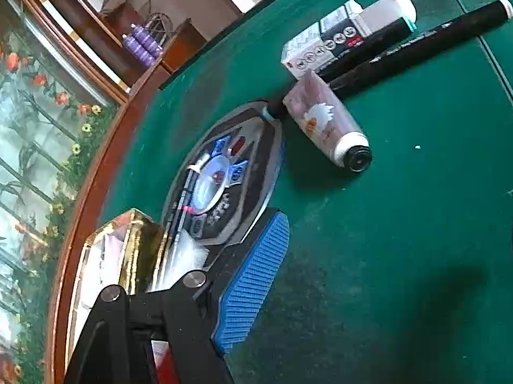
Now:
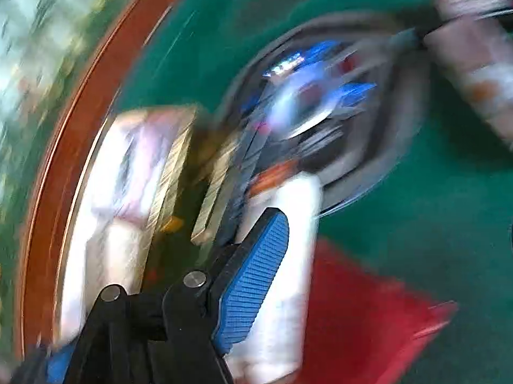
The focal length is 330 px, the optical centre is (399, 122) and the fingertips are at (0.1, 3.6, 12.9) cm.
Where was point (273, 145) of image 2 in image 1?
[193, 220]
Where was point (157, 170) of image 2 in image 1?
[120, 262]
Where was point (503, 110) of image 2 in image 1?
[325, 139]
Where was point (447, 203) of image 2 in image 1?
[299, 228]
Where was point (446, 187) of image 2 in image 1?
[300, 216]
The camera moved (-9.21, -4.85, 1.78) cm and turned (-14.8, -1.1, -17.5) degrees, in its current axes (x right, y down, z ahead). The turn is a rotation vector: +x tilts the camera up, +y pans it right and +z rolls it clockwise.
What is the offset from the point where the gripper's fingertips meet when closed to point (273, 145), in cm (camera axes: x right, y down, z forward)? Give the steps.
Match in image 1: (193, 220)
Lens distortion: too large to triangulate
Depth: about 23.5 cm
Right of the camera: about -9.5 cm
Down from the camera: about 1.7 cm
From the fingertips = (right, down, depth) - fingertips = (-9.5, 1.7, 23.5) - (0.1, 3.6, 12.9) = (-9.6, -1.9, 10.6) cm
Between the fingers? no
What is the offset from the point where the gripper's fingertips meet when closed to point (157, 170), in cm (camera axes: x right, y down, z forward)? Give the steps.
Match in image 1: (120, 262)
Lens distortion: too large to triangulate
Depth: about 23.5 cm
Right of the camera: about -21.7 cm
Down from the camera: about 4.3 cm
From the fingertips = (right, down, depth) - fingertips = (-21.7, 4.3, 23.5) - (0.1, 3.6, 12.9) = (-21.8, 0.7, 10.6) cm
Between the fingers? no
